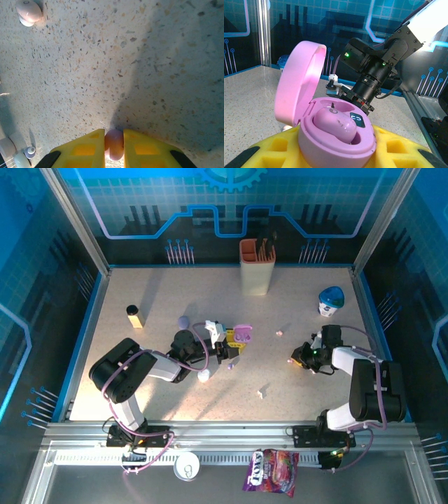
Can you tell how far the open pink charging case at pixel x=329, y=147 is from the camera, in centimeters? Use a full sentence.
The camera is separated from the open pink charging case at pixel x=329, y=147 by 5.2 centimetres.
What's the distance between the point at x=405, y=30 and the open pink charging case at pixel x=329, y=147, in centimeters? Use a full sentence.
Between the point at x=405, y=30 and the open pink charging case at pixel x=329, y=147, the distance is 29.1 centimetres.
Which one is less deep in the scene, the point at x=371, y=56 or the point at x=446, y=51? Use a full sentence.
Between the point at x=371, y=56 and the point at x=446, y=51, the one that comes first in depth is the point at x=371, y=56.
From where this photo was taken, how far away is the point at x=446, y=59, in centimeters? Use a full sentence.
From the viewpoint of this photo, the point at x=446, y=59 is 56.2 centimetres away.
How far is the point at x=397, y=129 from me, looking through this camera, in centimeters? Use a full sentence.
Relative to the camera, the point at x=397, y=129 sits at a depth of 38.4 centimetres.
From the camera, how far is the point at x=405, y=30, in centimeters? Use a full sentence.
The z-distance from the camera to the point at x=405, y=30 is 27.0 centimetres.
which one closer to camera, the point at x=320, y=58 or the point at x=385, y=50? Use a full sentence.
Between the point at x=320, y=58 and the point at x=385, y=50, the one closer to the camera is the point at x=320, y=58.
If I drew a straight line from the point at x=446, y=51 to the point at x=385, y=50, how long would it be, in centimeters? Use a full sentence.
Going straight from the point at x=446, y=51 to the point at x=385, y=50 covers 44.0 centimetres.
